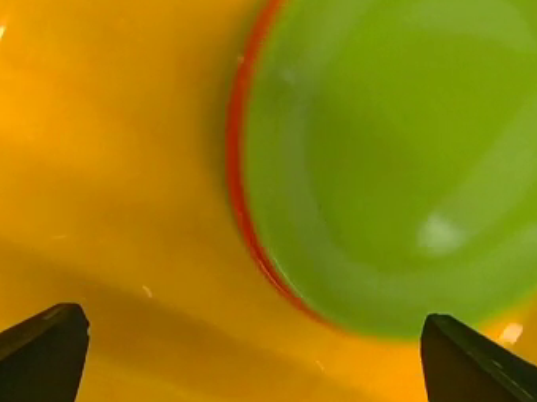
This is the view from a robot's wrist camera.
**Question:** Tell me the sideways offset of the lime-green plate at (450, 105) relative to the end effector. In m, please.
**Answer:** Approximately 0.067 metres right.

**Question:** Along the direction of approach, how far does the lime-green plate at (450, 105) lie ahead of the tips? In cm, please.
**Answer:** Estimated 9.9 centimetres.

